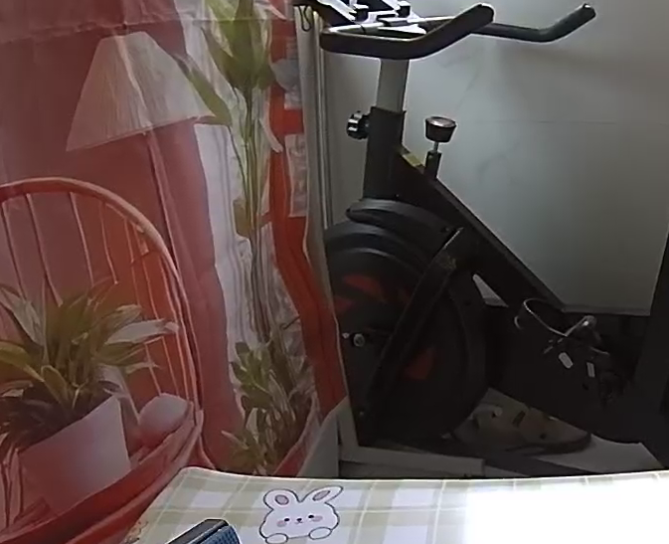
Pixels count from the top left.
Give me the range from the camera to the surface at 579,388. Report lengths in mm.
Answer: Approximately 1253 millimetres.
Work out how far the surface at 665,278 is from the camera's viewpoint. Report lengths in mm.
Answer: It's roughly 1087 millimetres from the lens.
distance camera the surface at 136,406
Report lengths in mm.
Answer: Roughly 824 millimetres from the viewpoint.
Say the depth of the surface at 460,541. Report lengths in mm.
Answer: That's 564 millimetres.
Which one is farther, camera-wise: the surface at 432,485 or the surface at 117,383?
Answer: It's the surface at 117,383.
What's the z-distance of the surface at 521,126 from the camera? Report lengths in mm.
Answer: Roughly 1485 millimetres.
